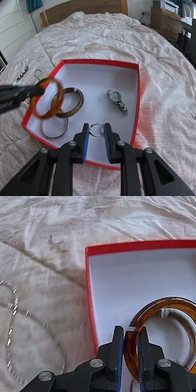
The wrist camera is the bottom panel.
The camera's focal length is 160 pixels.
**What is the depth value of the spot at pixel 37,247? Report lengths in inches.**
8.8

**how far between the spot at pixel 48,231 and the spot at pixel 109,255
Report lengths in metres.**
0.117

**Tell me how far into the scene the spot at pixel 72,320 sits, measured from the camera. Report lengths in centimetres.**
17.4

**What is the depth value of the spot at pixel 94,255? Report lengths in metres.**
0.189

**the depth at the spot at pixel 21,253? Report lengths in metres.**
0.220

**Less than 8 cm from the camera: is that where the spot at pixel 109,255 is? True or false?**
false

